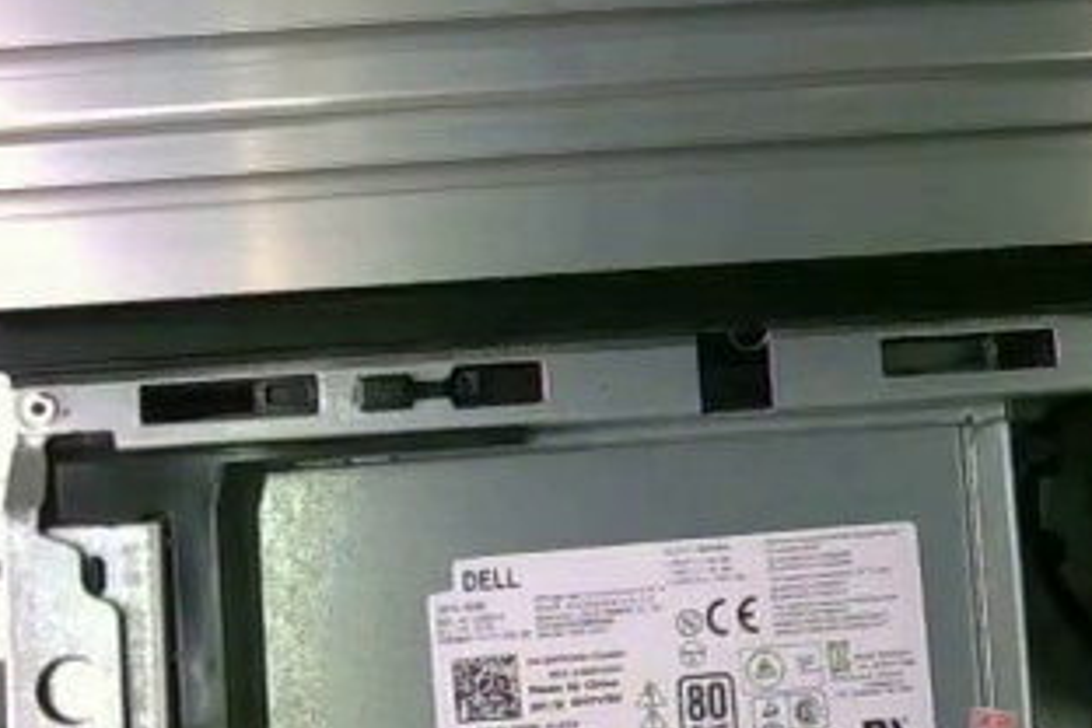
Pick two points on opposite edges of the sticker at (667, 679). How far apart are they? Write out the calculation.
True size ~ 7.7 cm
Edge pixels: (434, 698), (926, 658)
Size in pixels = sqrt((926 - 434)**2 + (698 - 658)**2) = 494 px
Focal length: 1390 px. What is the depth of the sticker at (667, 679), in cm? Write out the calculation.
Distance from the camera = focal length * true size / size in pixels = 1390 * 7.7 / 494 = 21.7 cm
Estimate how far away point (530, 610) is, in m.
0.216
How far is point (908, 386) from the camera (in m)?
0.211
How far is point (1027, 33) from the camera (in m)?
0.384
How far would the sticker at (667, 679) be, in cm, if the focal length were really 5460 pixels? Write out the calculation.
Distance from the camera = focal length * true size / size in pixels = 5460 * 7.7 / 494 = 85.1 cm
